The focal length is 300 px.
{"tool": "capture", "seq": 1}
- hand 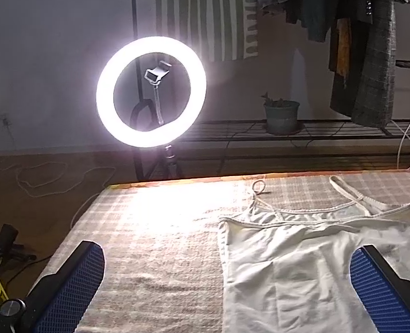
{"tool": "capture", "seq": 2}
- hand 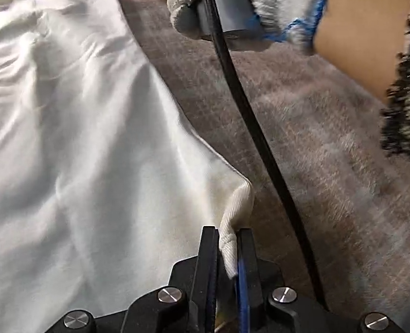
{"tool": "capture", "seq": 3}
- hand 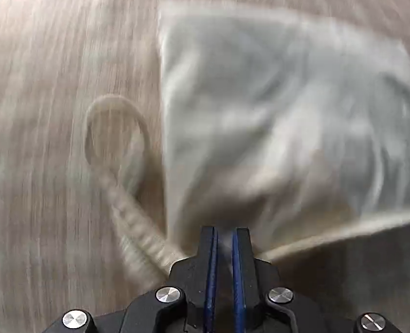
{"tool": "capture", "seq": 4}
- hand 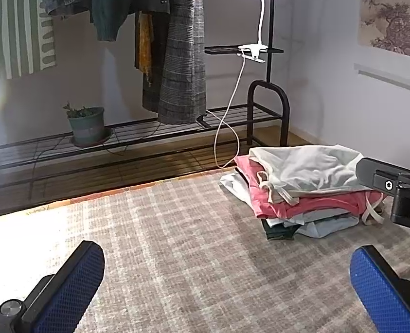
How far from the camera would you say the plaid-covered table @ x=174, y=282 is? 39.4 centimeters
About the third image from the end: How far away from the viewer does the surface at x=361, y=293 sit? 14.5 centimeters
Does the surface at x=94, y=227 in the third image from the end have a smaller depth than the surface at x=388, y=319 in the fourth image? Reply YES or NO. NO
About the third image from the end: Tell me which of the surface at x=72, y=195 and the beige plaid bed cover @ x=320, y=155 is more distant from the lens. the beige plaid bed cover @ x=320, y=155
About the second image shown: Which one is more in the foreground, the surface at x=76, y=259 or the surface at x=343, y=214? the surface at x=76, y=259
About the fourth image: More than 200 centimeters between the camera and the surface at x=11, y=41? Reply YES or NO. NO
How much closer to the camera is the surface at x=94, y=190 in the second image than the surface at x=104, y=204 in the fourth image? 42.7 centimeters
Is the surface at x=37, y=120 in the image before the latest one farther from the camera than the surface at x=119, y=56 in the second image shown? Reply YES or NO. NO
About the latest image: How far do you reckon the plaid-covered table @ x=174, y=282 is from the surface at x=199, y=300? 5.2 centimeters
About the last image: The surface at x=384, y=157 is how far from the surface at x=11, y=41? 156.2 centimeters
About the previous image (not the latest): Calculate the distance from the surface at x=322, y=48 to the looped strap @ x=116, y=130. 13.6 centimeters
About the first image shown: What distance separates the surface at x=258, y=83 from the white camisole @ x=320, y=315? 134.8 centimeters
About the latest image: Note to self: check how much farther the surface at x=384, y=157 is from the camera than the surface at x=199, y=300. 80.4 centimeters
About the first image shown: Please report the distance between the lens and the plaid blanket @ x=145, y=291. 41.6 centimeters
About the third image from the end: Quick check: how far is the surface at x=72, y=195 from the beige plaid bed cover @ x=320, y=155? 16.0 centimeters
